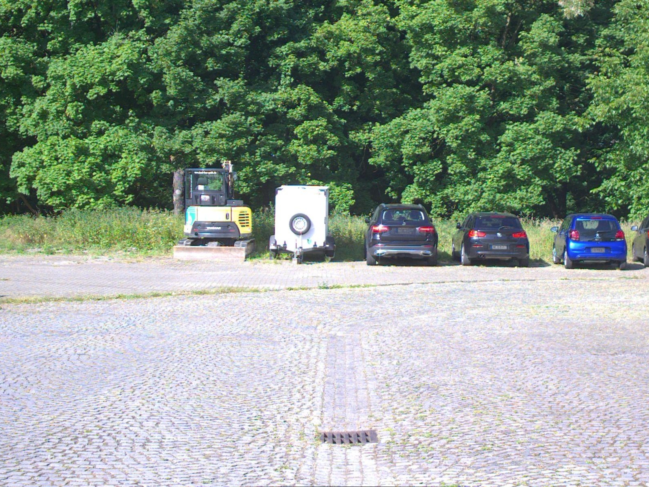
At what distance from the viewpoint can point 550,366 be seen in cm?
1411

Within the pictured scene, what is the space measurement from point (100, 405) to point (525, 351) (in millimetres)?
5939

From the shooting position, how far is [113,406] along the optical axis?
434 inches

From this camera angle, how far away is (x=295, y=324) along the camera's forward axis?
63.0ft

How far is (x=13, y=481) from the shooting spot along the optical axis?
8.01 meters

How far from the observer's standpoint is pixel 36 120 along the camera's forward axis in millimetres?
49910

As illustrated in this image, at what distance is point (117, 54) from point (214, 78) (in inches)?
173

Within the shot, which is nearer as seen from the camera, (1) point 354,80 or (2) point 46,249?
(2) point 46,249

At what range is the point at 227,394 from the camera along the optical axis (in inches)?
476

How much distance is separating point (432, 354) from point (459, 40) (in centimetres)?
3529

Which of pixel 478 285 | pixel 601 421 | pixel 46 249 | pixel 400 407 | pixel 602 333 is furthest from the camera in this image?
pixel 46 249

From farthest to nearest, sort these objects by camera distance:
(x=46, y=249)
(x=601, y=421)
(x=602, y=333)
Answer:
(x=46, y=249)
(x=602, y=333)
(x=601, y=421)

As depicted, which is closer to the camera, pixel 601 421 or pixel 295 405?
pixel 601 421

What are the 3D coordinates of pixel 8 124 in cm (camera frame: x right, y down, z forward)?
(-1181, -440, 5207)

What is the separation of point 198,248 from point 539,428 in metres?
28.4

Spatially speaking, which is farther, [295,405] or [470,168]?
[470,168]

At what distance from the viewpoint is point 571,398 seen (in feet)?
38.7

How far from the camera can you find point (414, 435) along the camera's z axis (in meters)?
10.4

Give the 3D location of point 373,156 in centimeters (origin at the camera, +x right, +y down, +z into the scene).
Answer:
(200, -352, 5692)

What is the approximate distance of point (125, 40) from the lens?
49727mm

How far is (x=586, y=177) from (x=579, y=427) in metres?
43.6

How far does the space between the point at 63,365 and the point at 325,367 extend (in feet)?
8.84

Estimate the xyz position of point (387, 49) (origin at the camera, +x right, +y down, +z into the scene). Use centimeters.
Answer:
(224, -685, 4931)
